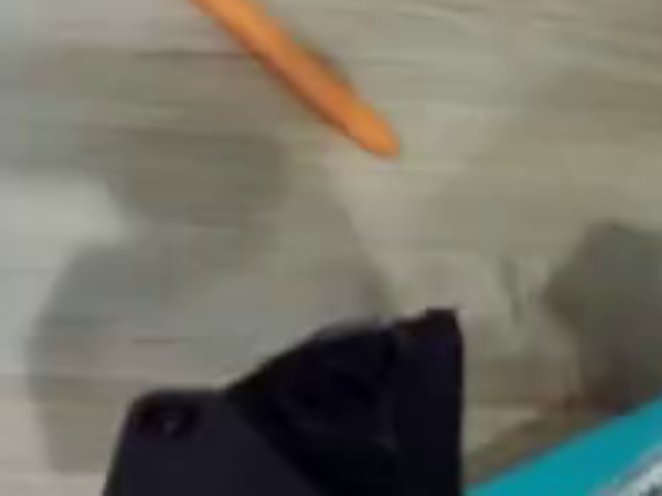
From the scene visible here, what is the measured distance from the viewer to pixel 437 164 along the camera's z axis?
1.196ft

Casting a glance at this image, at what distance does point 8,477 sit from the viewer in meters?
0.339

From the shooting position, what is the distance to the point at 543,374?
0.373m

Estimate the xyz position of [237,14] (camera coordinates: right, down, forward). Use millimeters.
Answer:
(-25, -65, 343)

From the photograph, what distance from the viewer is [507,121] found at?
1.211 ft

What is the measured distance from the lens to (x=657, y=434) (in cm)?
35.0

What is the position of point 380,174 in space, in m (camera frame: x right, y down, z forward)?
(0.015, -0.022, 0.361)

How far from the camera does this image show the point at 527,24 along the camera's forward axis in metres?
0.370

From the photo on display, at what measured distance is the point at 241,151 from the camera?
35.1 centimetres

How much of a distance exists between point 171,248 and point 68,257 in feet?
0.091

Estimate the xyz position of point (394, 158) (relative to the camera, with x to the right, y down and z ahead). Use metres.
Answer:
(0.019, -0.027, 0.361)

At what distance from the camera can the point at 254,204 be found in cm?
35.2

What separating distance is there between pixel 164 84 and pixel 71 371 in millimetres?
83

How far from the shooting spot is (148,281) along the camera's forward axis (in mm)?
346

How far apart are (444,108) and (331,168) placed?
4.0cm

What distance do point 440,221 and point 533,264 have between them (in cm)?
3.3
